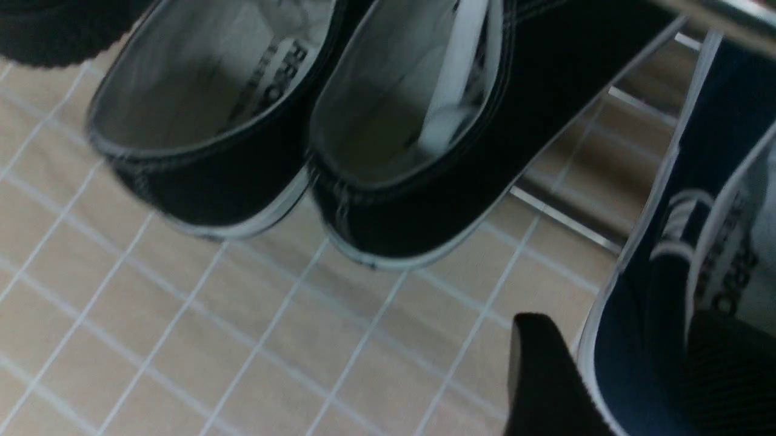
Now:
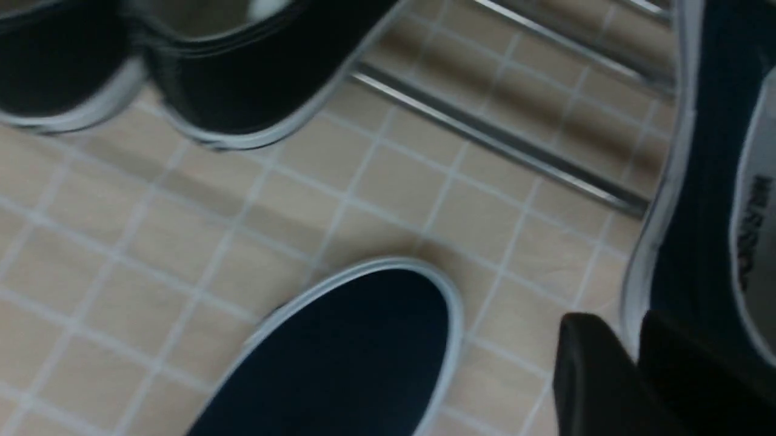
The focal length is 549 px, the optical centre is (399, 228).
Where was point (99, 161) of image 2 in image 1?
[253, 252]
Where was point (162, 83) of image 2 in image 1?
[326, 207]
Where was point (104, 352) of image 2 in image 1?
out of view
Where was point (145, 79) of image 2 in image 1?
[310, 196]
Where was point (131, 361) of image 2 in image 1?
out of view
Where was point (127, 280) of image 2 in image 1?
[265, 374]
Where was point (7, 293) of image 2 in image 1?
[156, 374]
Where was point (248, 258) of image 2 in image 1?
[383, 366]
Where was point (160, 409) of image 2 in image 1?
out of view
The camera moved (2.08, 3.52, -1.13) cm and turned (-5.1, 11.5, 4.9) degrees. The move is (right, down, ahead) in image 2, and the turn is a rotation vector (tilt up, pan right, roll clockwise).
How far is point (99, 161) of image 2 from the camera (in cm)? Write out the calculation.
Same point in image 1: (253, 252)
Lens distortion: small
Without the rotation = (253, 252) rotated by (5.1, -11.5, -4.9) degrees = (128, 221)
Parallax in y = 221 − 161 = 60 px
Pixels from centre = 221 − 228 = -7 px
Depth = (focal length × move down − pixels from centre × move ahead) / parallax = (549 × 3.52 − (-7) × (-1.13)) / 60 = (1932.48 − 7.91) / 60 = 1924.57 / 60 = 32.1 cm
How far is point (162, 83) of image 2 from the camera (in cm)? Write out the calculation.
Same point in image 1: (326, 207)
Lens distortion: small
Without the rotation = (326, 207) rotated by (5.1, -11.5, -4.9) degrees = (204, 167)
Parallax in y = 167 − 83 = 84 px
Pixels from centre = 167 − 228 = -61 px
Depth = (focal length × move down − pixels from centre × move ahead) / parallax = (549 × 3.52 − (-61) × (-1.13)) / 84 = (1932.48 − 68.93) / 84 = 1863.55 / 84 = 22.2 cm
